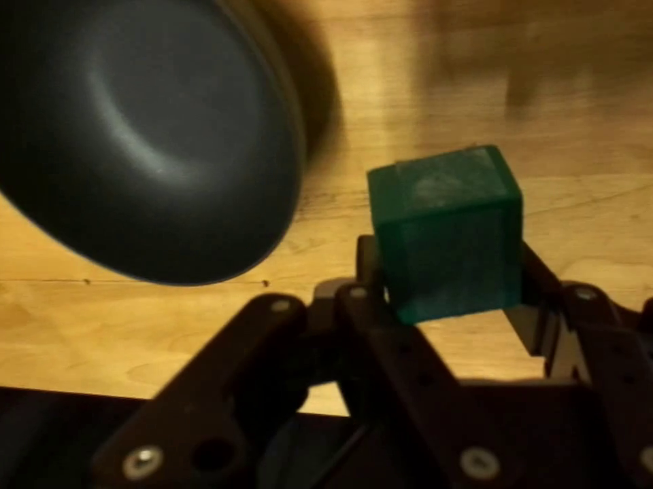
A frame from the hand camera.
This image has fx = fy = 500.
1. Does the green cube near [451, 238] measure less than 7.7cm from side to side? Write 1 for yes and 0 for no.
1
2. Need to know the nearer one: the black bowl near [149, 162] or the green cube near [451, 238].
green cube
